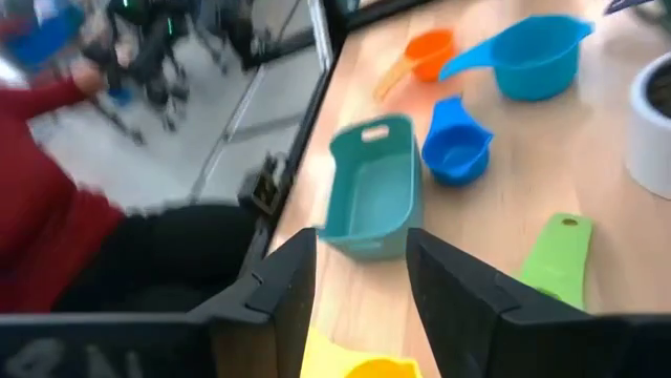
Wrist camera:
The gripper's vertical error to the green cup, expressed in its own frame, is 82 millimeters down.
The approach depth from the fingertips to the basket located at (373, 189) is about 287 millimeters.
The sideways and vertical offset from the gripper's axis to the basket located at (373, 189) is 38 millimeters right and 88 millimeters down.
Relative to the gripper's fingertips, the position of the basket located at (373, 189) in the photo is higher.
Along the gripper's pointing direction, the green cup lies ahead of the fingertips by 123 millimeters.
